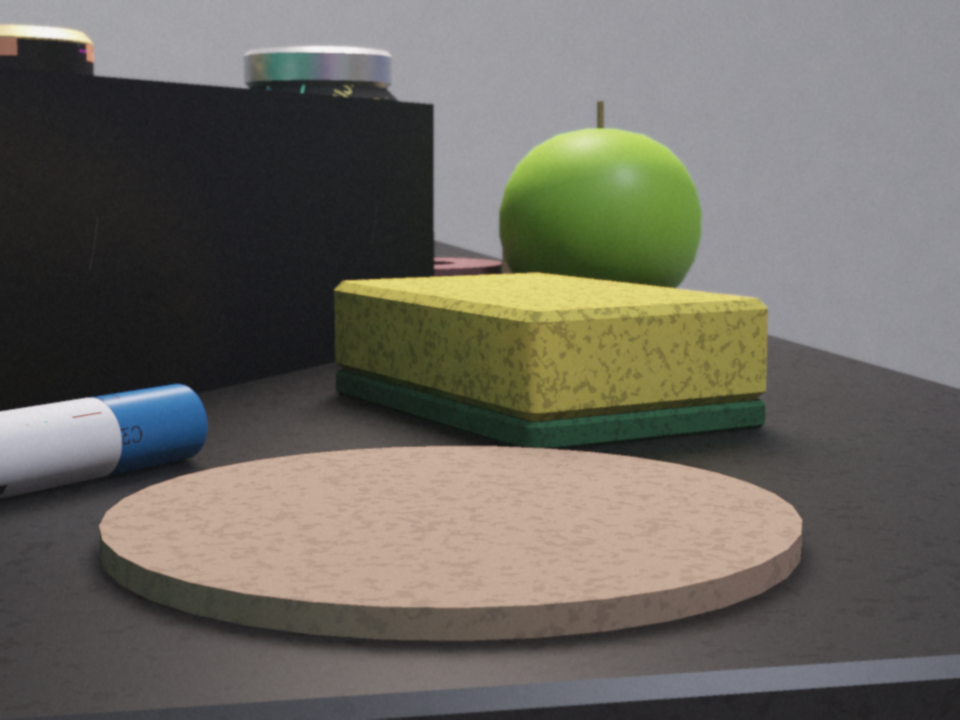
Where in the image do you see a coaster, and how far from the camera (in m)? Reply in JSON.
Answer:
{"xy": [450, 542], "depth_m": 0.208}

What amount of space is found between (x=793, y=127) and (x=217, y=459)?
371.3cm

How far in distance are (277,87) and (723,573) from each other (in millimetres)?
456

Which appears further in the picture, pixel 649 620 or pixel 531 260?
pixel 531 260

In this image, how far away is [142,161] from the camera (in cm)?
34.7

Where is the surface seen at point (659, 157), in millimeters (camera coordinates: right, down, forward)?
(64, -72, 537)

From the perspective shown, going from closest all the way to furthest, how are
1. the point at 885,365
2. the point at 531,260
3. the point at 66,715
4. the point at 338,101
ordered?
the point at 66,715 < the point at 338,101 < the point at 531,260 < the point at 885,365

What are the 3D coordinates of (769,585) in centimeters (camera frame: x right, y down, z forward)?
(3.8, 3.0, 20.0)

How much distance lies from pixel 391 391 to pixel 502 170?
309.3cm

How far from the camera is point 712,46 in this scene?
368.5 cm

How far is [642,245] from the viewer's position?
1.725ft

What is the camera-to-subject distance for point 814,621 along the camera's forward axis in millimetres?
186

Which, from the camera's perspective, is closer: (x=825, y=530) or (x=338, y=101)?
(x=825, y=530)

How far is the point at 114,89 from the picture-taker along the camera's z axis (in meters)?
0.337

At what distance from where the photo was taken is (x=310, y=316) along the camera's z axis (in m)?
0.419

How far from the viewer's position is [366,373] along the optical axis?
35.7 centimetres

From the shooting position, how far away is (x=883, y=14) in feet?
13.045
